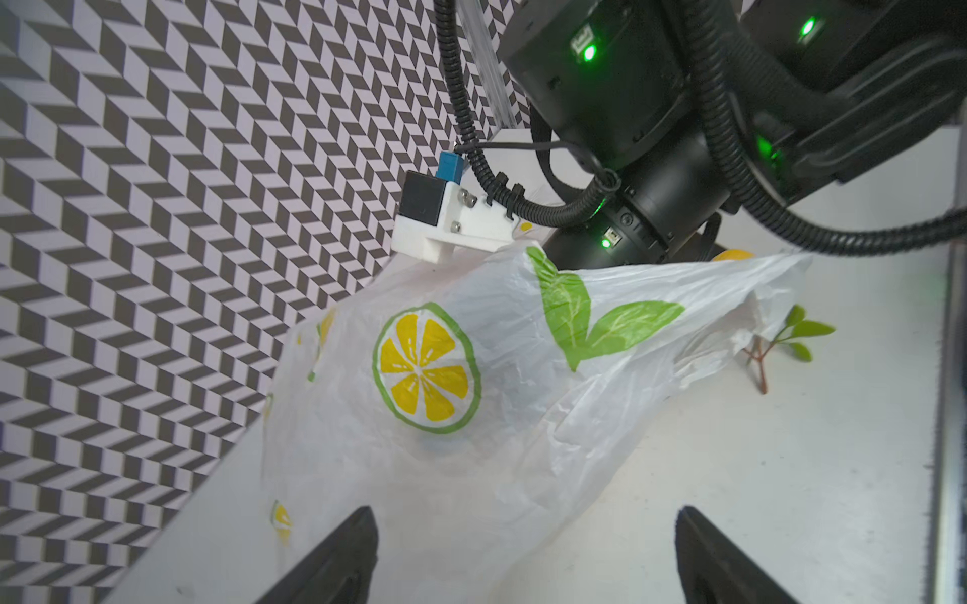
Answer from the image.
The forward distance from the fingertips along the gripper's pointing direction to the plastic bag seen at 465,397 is 66 millimeters.
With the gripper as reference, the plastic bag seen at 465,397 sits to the left.
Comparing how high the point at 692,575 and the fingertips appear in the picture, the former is lower.
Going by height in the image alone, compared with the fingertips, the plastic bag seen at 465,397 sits higher.
